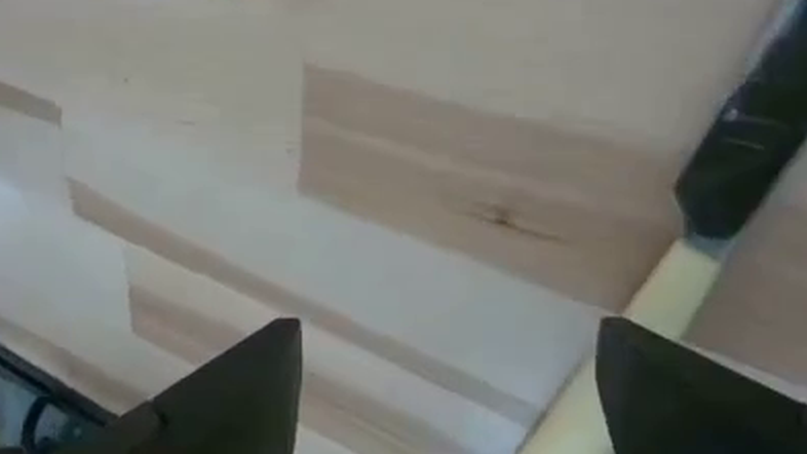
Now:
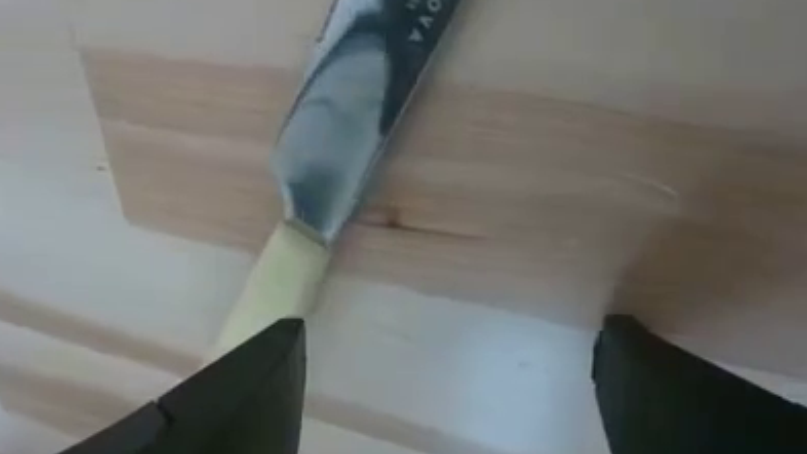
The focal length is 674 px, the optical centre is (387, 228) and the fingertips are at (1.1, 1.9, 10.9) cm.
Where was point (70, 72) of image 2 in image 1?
[291, 81]
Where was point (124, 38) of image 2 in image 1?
[344, 59]
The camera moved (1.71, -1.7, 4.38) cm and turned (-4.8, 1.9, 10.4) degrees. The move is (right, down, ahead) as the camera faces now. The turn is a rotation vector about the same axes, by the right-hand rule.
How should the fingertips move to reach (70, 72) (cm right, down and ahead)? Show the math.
In image 1: (291, 81)
Lens distortion: small
Without the rotation = (291, 81) rotated by (4.8, -1.9, -10.4) degrees = (235, 42)
Shift in x = 235 − 70 = 165 px
Pixels from centre = 235 − 387 = -152 px
Depth = (focal length × move right − pixels from centre × move ahead) / shift = (674 × 1.71 − (-152) × 4.38) / 165 = (1152.54 − (-665.76)) / 165 = 1818.3 / 165 = 11.0 cm
Right of the camera = (x − centre x) × depth / focal length = (70 − 387) × 11.0 / 674 = -5.2 cm
Down from the camera = (y − centre y) × depth / focal length = (72 − 228) × 11.0 / 674 = -2.5 cm
Offset = (right, down, depth) − fingertips = (-5.2, -2.5, 11.0) − (1.1, 1.9, 10.9) = (-6.3, -4.4, 0.1) cm
Would the fingertips close on that exact spot? no
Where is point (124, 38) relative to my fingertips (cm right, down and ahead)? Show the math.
In image 1: (344, 59)
Lens distortion: small
Without the rotation = (344, 59) rotated by (4.8, -1.9, -10.4) degrees = (284, 10)
Shift in x = 284 − 124 = 160 px
Pixels from centre = 284 − 387 = -103 px
Depth = (focal length × move right − pixels from centre × move ahead) / shift = (674 × 1.71 − (-103) × 4.38) / 160 = (1152.54 − (-451.14)) / 160 = 1603.68 / 160 = 10.0 cm
Right of the camera = (x − centre x) × depth / focal length = (124 − 387) × 10.0 / 674 = -3.9 cm
Down from the camera = (y − centre y) × depth / focal length = (38 − 228) × 10.0 / 674 = -2.8 cm
Offset = (right, down, depth) − fingertips = (-3.9, -2.8, 10.0) − (1.1, 1.9, 10.9) = (-5.0, -4.7, -0.9) cm
Would the fingertips close on that exact spot? no
